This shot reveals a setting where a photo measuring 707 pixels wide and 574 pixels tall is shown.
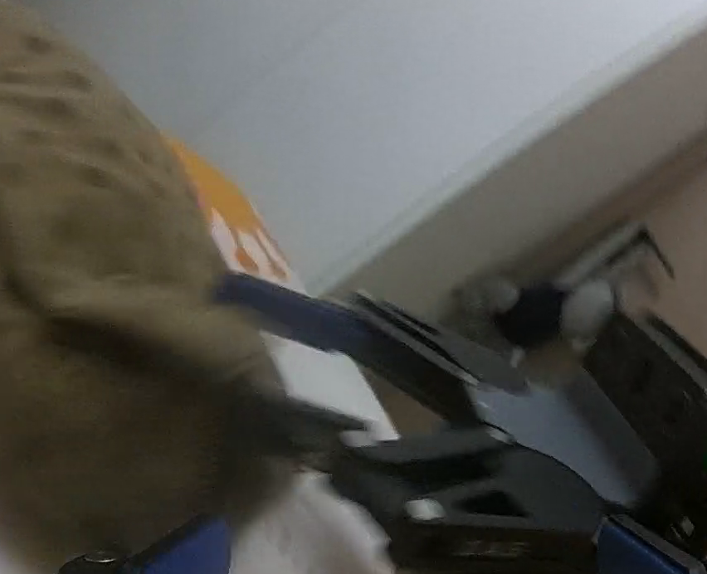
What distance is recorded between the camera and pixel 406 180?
0.866m

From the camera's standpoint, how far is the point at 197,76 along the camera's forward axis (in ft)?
3.445

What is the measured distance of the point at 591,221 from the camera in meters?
1.283

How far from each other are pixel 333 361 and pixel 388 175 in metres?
0.434

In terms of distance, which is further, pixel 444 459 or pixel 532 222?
pixel 532 222

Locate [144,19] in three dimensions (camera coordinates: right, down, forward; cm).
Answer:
(-43.6, -56.2, 114.3)

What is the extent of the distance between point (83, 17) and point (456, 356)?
1.368 meters

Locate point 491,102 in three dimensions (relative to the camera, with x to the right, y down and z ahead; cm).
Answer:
(19.0, -26.7, 83.7)

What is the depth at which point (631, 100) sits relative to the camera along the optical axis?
2.886ft

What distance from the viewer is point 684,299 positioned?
119.9cm

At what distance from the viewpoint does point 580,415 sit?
0.712 feet

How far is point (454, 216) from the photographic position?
3.005ft

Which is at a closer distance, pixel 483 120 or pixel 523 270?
pixel 483 120

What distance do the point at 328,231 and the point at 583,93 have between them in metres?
0.417

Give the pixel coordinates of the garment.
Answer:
(55, 288)

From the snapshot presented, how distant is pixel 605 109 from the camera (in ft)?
2.810

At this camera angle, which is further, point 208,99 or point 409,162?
point 208,99

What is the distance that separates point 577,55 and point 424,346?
0.725m
